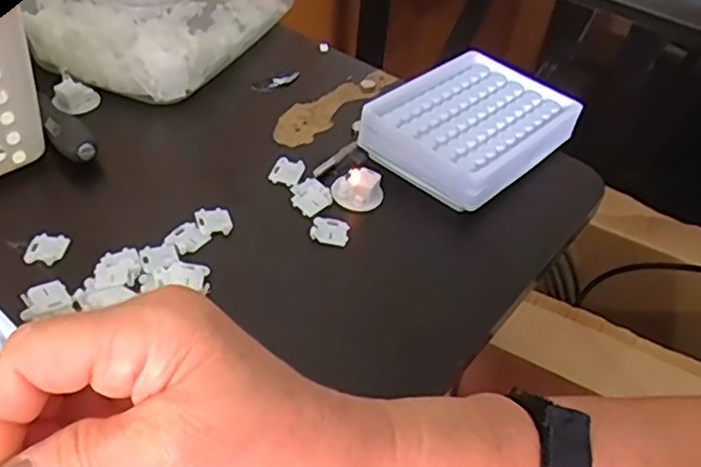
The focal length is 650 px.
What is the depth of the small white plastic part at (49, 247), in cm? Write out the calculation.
Opposite edges: (25, 249), (68, 249)
True size ≈ 2.4 cm
Size in pixels = 68 − 25 = 43 px
Distance = focal length × true size / size in pixels = 650 × 2.4 / 43 = 36.3 cm
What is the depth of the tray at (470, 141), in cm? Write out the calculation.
Opposite edges: (357, 141), (582, 107)
True size ≈ 15.9 cm
Size in pixels = √((582 − 357)² + (141 − 107)²) = 228 px
Distance = focal length × true size / size in pixels = 650 × 15.9 / 228 = 45.3 cm
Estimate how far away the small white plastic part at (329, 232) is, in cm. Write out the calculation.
Opposite edges: (309, 231), (349, 231)
True size ≈ 2.4 cm
Size in pixels = 349 − 309 = 40 px
Distance = focal length × true size / size in pixels = 650 × 2.4 / 40 = 39.0 cm
